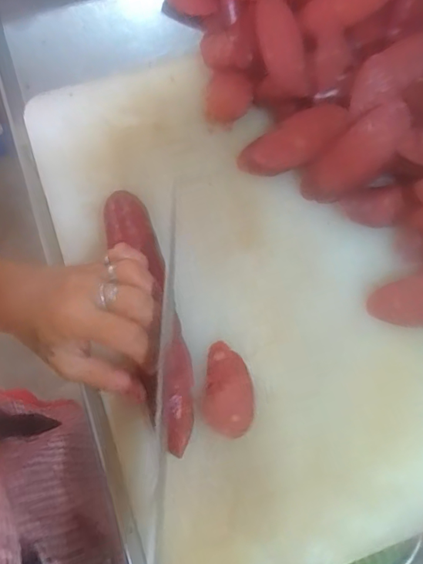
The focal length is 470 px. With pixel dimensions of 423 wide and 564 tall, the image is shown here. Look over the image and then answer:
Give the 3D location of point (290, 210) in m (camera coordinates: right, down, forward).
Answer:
(0.069, -0.062, 0.408)

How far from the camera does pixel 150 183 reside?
0.41 meters

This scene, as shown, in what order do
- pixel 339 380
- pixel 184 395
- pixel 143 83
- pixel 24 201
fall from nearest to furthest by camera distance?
pixel 184 395 → pixel 339 380 → pixel 143 83 → pixel 24 201

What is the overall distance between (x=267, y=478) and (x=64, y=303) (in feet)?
0.63

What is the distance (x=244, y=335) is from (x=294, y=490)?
0.385ft

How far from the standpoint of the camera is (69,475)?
44.4 cm

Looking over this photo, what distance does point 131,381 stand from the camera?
0.32 m

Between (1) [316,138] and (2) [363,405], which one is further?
(1) [316,138]

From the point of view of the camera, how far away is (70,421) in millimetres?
589

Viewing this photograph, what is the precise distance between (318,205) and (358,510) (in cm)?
24.0

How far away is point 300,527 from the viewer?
338mm

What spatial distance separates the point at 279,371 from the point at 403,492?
0.12 meters

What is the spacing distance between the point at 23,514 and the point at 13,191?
1118 millimetres

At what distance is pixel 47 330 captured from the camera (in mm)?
307

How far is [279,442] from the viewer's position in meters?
0.35

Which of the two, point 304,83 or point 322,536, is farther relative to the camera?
point 304,83

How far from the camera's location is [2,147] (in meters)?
1.28

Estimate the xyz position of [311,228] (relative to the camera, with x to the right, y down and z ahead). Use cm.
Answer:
(8.6, -4.7, 40.6)

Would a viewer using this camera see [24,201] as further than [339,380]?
Yes

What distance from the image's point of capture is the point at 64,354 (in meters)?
0.32

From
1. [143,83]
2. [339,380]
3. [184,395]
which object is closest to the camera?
[184,395]

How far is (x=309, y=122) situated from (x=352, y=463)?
0.894 ft

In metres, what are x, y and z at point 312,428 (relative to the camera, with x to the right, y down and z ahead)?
(0.075, 0.109, 0.354)
